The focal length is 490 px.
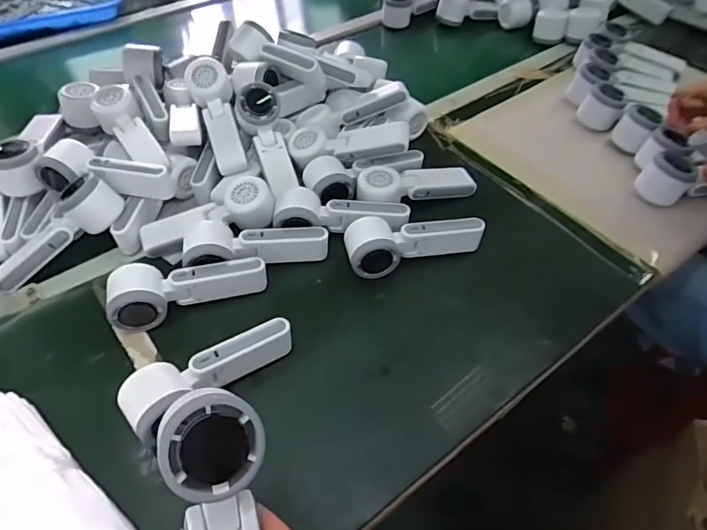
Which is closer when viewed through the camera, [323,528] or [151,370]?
[323,528]

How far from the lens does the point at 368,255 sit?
564mm

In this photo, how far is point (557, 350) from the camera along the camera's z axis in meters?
0.53

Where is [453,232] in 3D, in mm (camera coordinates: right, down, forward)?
(119, -39, 583)

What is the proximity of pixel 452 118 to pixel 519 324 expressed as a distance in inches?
15.13

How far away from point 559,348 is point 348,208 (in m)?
0.29

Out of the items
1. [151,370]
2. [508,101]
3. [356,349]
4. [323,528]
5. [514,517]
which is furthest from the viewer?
[514,517]

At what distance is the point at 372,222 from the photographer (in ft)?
1.91

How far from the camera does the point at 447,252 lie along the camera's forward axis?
60.1cm

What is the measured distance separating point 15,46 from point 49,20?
9.2 cm

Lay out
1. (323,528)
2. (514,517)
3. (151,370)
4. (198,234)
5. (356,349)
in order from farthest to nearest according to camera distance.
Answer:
(514,517)
(198,234)
(356,349)
(151,370)
(323,528)

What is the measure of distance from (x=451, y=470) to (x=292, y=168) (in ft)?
2.93

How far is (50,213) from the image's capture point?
60.9 cm

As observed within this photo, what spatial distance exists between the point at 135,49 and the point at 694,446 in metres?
0.93

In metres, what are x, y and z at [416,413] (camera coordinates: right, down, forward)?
(0.060, 0.143, 0.474)

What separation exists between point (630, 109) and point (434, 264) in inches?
15.98

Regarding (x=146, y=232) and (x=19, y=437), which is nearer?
(x=19, y=437)

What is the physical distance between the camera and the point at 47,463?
413 millimetres

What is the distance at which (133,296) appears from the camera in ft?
1.68

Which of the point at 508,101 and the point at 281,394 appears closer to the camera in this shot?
the point at 281,394

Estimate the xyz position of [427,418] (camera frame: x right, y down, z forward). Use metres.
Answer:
(0.071, 0.148, 0.473)

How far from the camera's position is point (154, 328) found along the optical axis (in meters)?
0.54

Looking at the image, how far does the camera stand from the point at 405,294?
55.9 cm
